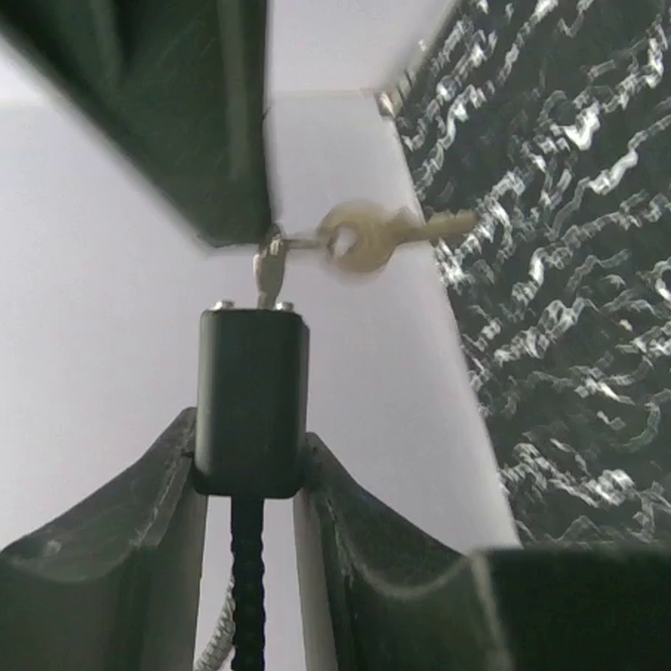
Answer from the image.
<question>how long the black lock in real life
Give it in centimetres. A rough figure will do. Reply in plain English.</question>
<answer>I'd say 3 centimetres.</answer>
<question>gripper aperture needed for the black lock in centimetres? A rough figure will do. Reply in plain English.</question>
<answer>Maybe 2 centimetres.</answer>
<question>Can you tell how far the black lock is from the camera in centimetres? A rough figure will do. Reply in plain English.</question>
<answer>Depth: 10 centimetres.</answer>
